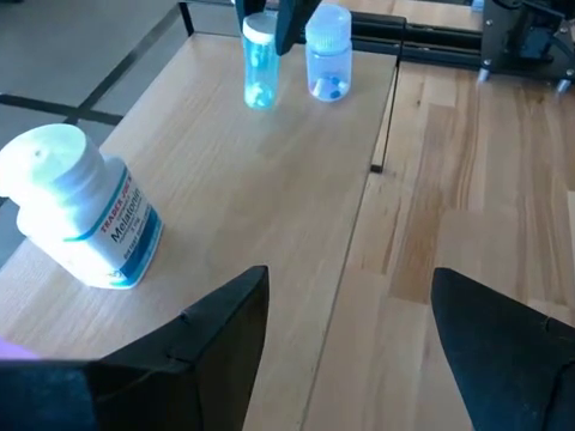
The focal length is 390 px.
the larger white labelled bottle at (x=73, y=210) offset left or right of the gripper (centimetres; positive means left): 11.9
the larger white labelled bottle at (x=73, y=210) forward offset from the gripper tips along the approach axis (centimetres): 6.2
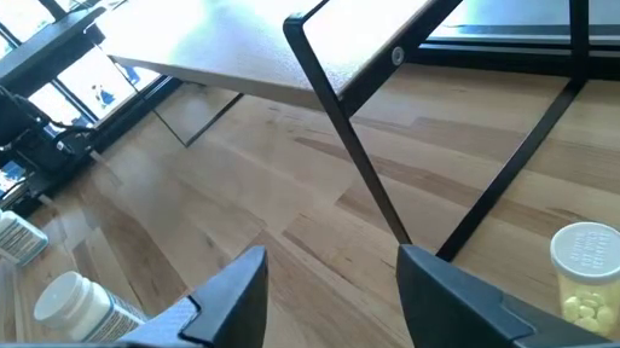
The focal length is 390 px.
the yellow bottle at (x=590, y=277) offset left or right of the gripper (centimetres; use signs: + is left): -10.4
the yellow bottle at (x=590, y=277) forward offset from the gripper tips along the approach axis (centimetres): 3.7
